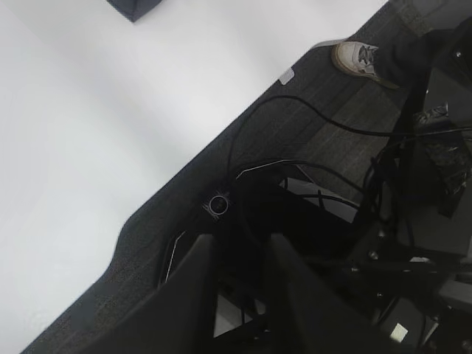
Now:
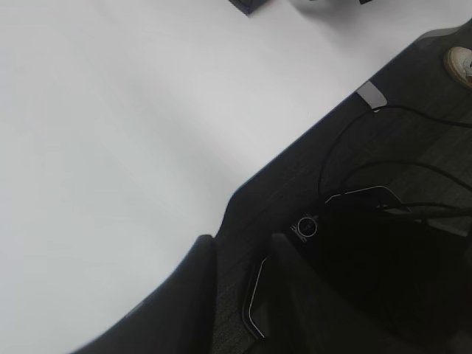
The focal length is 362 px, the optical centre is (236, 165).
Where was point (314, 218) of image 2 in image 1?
[225, 195]
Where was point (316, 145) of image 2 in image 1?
hidden
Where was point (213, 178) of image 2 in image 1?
[103, 209]
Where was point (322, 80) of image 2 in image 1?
[217, 96]
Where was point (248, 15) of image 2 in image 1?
[133, 22]
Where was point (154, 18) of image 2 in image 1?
[18, 21]
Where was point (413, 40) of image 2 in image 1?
[306, 52]
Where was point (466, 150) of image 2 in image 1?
[362, 120]
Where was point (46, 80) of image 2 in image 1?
out of view
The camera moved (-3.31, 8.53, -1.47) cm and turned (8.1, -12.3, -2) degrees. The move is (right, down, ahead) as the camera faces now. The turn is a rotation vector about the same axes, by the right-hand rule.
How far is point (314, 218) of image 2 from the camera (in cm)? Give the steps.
In image 1: (225, 195)
Lens distortion: small
Corrected for the turn = (225, 195) rotated by (-8.1, 12.3, 2) degrees = (302, 250)
Parallax in y = 250 − 218 = 32 px
Pixels from centre = 250 − 165 = 85 px
Depth = (focal length × move down − pixels from centre × move ahead) / parallax = (362 × 8.53 − 85 × (-1.47)) / 32 = (3087.86 − (-124.95)) / 32 = 3212.81 / 32 = 100.4 cm
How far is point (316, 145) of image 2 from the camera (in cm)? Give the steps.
In image 1: hidden, so can't triangulate
Depth by eye ≈ 118.5 cm
